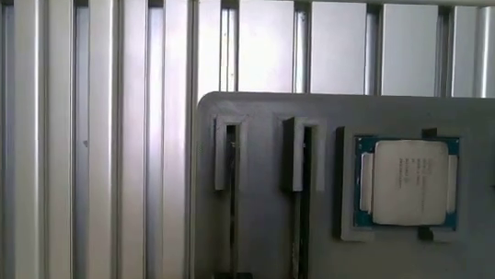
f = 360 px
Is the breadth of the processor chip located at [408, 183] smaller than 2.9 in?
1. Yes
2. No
1
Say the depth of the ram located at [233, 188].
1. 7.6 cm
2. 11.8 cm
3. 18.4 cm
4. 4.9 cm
3
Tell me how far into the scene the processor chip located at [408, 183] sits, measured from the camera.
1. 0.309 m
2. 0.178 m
2
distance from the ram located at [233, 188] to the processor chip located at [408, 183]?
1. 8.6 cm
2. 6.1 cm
1
